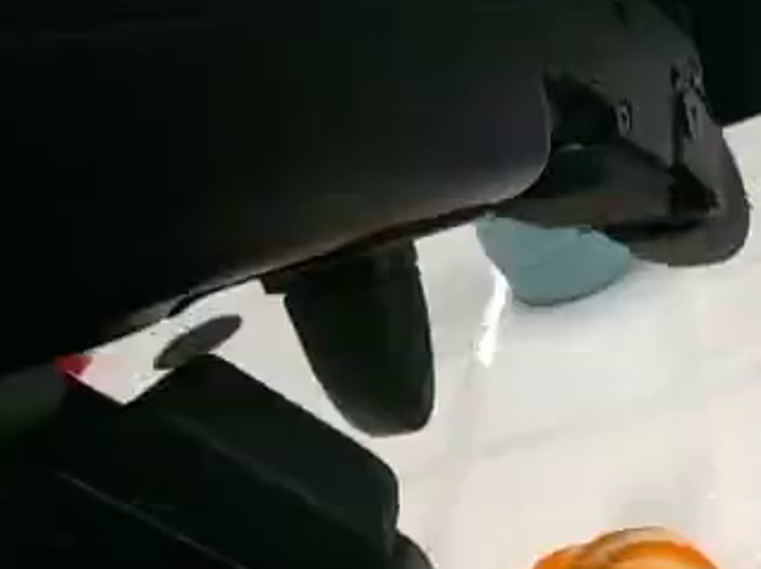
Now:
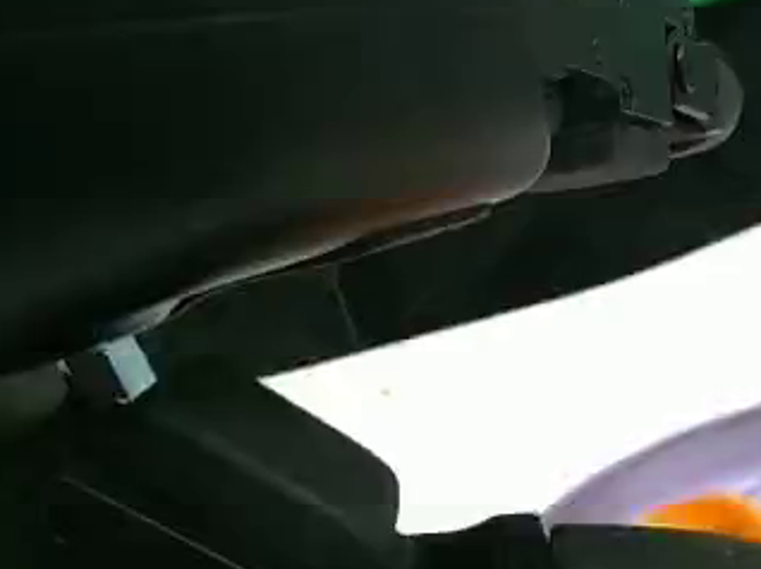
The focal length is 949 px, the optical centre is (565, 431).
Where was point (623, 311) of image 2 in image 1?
out of view
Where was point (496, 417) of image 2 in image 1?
out of view
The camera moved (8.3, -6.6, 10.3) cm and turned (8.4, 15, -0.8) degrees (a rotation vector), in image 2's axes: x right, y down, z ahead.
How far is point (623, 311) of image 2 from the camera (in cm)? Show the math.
Same point in image 1: out of view, so can't triangulate
Depth by eye ≈ 44.5 cm
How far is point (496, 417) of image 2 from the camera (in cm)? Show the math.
Same point in image 1: out of view, so can't triangulate
Depth by eye ≈ 38.0 cm
